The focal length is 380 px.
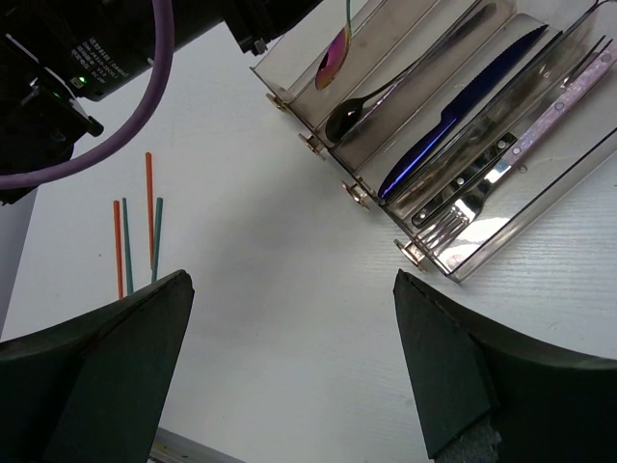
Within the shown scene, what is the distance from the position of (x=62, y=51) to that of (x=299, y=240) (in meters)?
0.27

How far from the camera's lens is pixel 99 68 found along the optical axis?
232mm

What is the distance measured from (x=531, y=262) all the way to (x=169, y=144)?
0.50 meters

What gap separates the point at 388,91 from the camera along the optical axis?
16.08 inches

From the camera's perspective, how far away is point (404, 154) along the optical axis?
1.273ft

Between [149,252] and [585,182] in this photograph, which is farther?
[149,252]

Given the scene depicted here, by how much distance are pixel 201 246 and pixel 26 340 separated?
1.401 feet

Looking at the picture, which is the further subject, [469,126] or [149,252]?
[149,252]

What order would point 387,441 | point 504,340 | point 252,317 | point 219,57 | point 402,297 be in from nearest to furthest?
point 504,340, point 402,297, point 387,441, point 252,317, point 219,57

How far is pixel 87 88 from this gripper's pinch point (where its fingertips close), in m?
0.20

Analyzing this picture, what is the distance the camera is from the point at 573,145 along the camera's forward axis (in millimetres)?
316

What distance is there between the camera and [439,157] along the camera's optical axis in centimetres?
36.6

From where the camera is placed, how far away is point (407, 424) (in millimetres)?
334

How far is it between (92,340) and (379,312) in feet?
1.03

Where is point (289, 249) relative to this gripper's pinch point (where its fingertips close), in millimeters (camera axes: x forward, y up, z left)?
(283, 3, 15)

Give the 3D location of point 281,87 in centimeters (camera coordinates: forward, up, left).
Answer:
(43.9, 17.5, 3.2)

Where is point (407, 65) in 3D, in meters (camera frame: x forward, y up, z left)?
(0.407, 0.187, -0.107)

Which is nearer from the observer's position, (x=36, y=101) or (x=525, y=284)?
(x=36, y=101)

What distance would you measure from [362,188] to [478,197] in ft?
0.34

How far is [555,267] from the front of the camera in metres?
0.30

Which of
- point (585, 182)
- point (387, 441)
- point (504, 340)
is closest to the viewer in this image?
point (504, 340)

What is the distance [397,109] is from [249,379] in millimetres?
337

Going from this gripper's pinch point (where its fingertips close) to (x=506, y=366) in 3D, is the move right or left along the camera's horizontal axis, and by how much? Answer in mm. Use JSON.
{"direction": "right", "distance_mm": 41}

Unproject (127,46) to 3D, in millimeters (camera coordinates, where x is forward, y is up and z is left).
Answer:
(227, 116, 110)

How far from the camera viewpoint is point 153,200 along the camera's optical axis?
565 millimetres

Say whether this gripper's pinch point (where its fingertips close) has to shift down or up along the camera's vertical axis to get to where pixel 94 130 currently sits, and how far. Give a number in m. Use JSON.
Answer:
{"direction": "up", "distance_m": 0.087}

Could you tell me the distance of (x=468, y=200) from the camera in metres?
0.34
